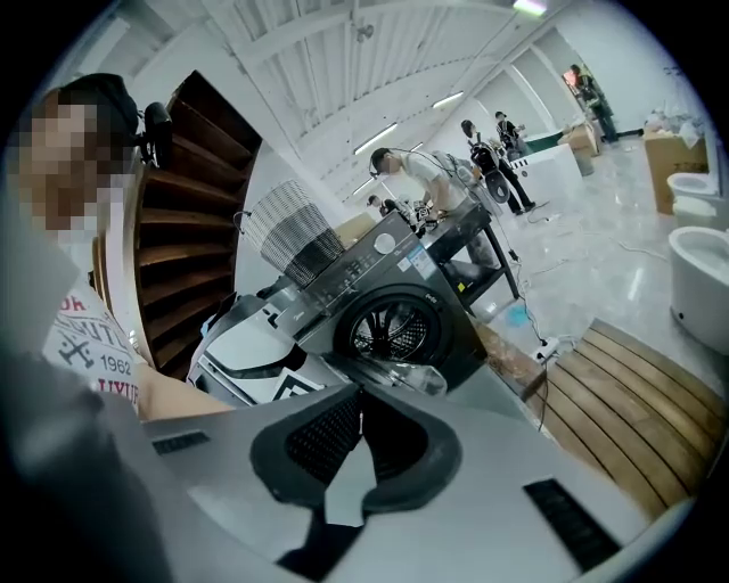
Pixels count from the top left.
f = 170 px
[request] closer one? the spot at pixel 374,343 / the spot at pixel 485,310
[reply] That's the spot at pixel 374,343.
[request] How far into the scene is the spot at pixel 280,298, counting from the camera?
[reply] Looks like 139.1 centimetres.
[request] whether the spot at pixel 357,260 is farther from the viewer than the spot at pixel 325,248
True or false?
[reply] false
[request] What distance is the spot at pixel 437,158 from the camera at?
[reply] The depth is 108.9 centimetres.
